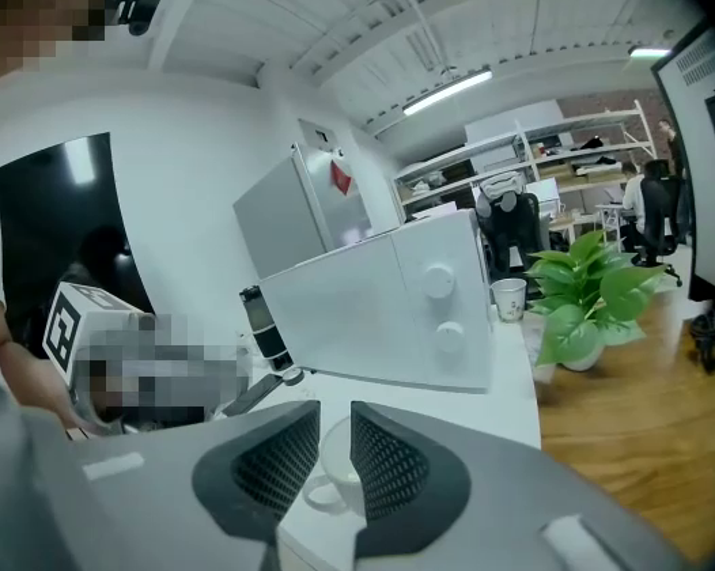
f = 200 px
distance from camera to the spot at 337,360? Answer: 39.8 cm
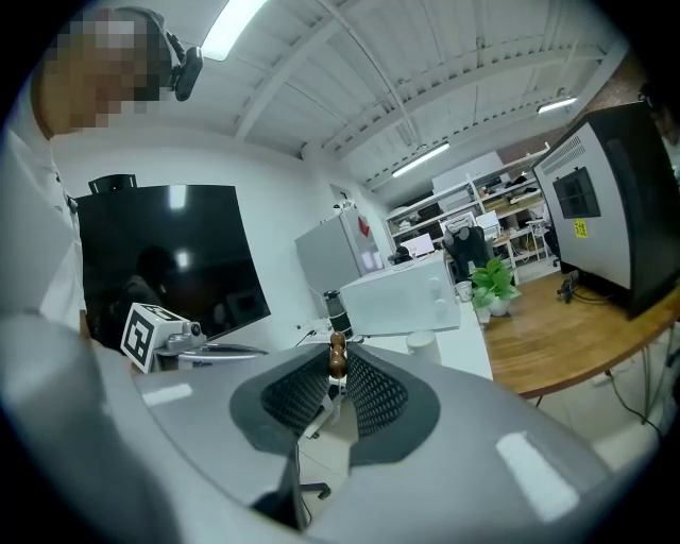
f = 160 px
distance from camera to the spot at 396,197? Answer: 393.5 cm
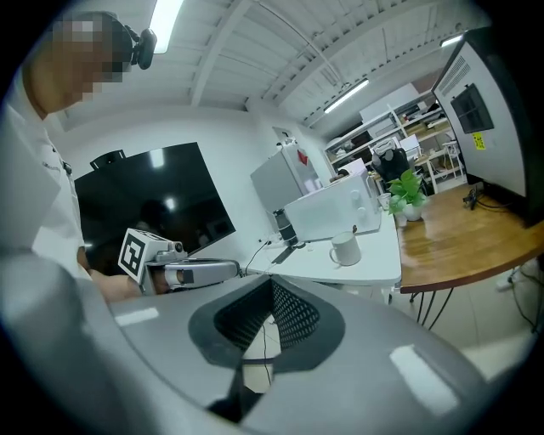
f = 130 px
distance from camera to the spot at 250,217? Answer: 136.0 cm
